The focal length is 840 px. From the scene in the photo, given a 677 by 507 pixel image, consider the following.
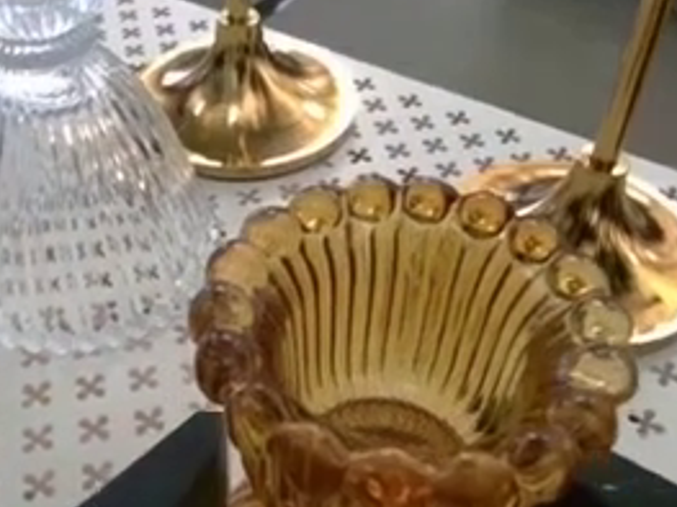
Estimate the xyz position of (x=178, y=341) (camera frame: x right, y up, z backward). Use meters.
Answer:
(-0.036, -0.020, -0.187)

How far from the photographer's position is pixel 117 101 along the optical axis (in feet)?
0.582

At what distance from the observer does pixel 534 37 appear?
92.56 inches

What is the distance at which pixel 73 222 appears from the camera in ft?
0.574

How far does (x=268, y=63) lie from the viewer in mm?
240

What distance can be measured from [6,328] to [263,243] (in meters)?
0.118

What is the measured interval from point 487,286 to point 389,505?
0.030 meters

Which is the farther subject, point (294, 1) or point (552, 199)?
point (294, 1)

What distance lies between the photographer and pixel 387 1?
245.0cm

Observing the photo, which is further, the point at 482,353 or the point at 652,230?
the point at 652,230

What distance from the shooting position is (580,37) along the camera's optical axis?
7.755 feet

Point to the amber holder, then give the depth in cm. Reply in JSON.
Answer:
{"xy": [402, 497], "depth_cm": 6.9}

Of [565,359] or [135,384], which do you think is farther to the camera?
[135,384]

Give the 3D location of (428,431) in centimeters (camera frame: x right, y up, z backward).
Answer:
(1.1, -2.1, -9.8)

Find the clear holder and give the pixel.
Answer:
(55, 140)

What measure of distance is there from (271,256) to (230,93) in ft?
0.516

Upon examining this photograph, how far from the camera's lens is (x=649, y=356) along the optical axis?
0.192 metres

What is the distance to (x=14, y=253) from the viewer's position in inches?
6.89

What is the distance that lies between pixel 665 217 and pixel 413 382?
0.136 m
